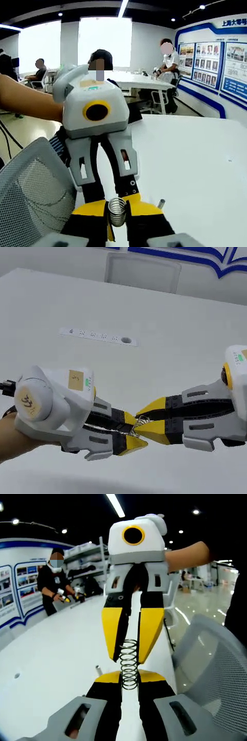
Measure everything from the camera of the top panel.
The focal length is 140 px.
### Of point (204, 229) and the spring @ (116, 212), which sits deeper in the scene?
point (204, 229)

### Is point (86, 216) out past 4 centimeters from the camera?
Yes.

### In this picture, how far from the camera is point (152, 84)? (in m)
2.182

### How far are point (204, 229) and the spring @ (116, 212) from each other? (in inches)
11.7

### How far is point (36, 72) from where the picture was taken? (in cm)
309.3

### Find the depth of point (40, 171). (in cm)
27.2

